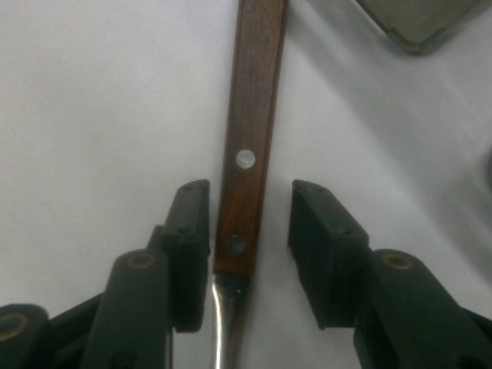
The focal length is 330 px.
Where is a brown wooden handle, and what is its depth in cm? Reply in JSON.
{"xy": [251, 129], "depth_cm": 9.5}
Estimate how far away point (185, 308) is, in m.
0.07
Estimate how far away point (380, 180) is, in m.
0.11
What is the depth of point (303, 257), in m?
0.09
